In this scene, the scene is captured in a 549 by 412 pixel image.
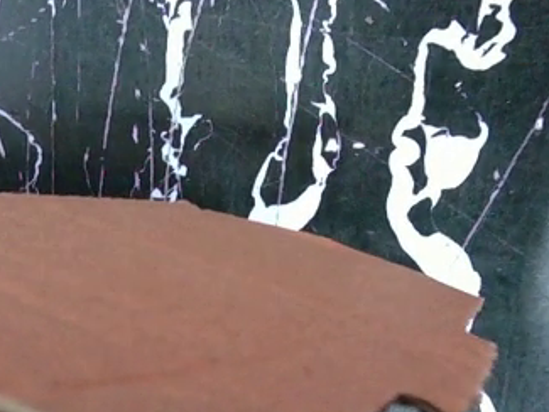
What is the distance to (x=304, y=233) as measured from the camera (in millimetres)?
188

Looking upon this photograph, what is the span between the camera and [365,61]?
0.180 m

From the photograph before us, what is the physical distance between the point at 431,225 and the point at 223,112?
0.215 feet

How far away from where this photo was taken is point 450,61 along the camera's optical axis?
17.4cm

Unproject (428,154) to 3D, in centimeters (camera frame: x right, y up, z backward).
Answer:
(3.9, 1.3, -17.8)

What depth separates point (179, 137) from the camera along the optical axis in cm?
19.6

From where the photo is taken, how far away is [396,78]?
178 mm

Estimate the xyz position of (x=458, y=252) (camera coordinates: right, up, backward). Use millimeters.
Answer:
(48, -12, -179)

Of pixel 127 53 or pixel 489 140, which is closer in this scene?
pixel 489 140

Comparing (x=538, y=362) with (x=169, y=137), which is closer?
(x=538, y=362)

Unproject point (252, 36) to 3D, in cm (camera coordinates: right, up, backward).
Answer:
(-0.6, 4.7, -18.7)

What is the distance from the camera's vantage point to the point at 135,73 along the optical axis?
0.198 meters

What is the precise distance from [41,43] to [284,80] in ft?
0.264

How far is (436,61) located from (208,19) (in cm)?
6.4

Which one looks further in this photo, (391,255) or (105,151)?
(105,151)

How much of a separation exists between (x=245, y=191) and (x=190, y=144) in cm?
2.2

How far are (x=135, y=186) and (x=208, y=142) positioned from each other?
0.091 ft

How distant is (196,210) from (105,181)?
0.036m

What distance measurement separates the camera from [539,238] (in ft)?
0.569

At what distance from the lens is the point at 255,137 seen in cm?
19.0

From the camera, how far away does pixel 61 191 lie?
210mm
